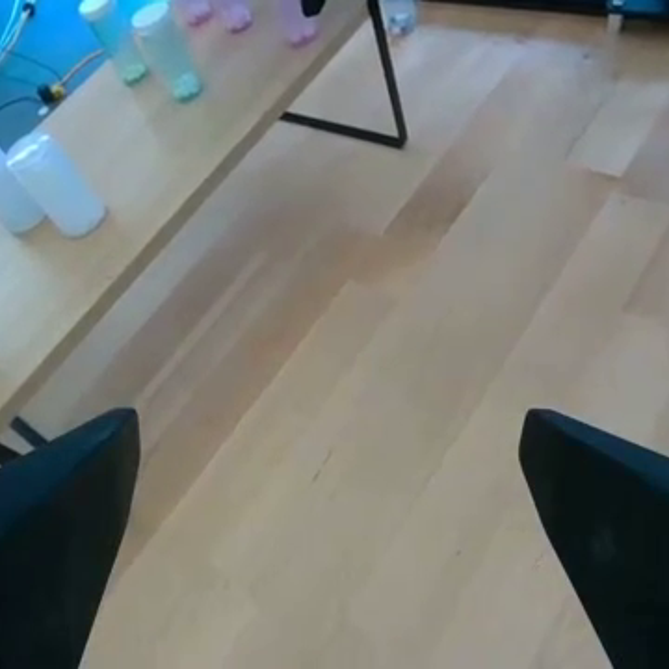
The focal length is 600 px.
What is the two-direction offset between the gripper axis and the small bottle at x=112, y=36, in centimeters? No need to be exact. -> Left: 13 centimeters and up: 12 centimeters.
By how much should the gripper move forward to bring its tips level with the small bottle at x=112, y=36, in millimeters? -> Roughly 404 millimeters.
